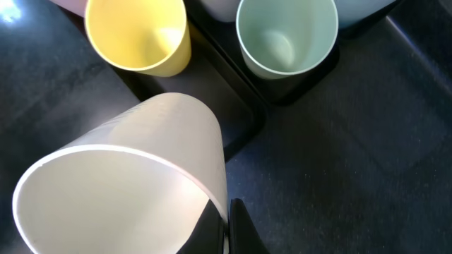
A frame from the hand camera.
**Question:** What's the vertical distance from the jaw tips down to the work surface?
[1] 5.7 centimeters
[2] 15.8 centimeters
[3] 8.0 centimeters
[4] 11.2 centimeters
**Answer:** 2

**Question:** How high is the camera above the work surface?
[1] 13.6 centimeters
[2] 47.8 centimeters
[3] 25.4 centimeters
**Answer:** 3

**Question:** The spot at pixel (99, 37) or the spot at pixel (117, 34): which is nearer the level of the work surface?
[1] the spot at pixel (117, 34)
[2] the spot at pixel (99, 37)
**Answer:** 1

